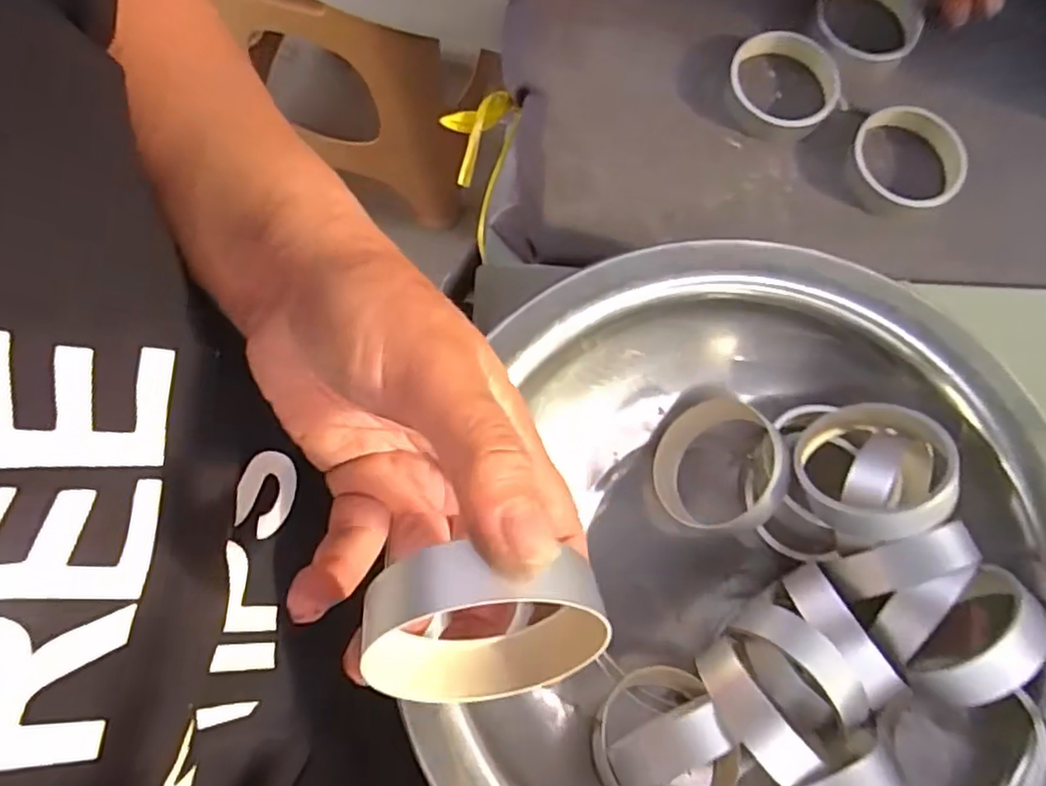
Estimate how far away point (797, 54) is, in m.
0.384
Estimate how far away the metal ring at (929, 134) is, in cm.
37.9
